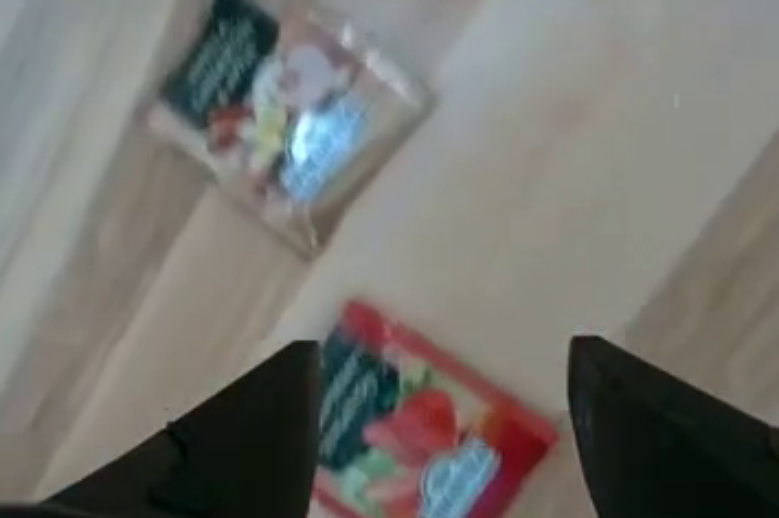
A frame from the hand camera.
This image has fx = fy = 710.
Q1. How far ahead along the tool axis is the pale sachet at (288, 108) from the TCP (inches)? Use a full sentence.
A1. The along-axis distance from the fingertips to the pale sachet at (288, 108) works out to 4.8 inches.

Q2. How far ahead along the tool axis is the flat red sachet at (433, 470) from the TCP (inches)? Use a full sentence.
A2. The along-axis distance from the fingertips to the flat red sachet at (433, 470) works out to 3.7 inches.

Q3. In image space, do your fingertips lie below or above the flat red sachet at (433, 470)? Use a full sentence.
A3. The fingertips appear above the flat red sachet at (433, 470) in the photo.

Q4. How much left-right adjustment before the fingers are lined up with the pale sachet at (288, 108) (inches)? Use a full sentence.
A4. The side offset from the fingertips to the pale sachet at (288, 108) works out to 1.6 inches left.

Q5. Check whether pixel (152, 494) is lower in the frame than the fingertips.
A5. Yes.

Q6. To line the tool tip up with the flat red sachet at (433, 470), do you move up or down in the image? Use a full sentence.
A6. In the wrist camera image, pointing straight at the flat red sachet at (433, 470) requires the gripper to move down.

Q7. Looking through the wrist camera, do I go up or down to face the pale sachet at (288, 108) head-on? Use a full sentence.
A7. In the camera picture, the vertical way to aim at the pale sachet at (288, 108) is up.

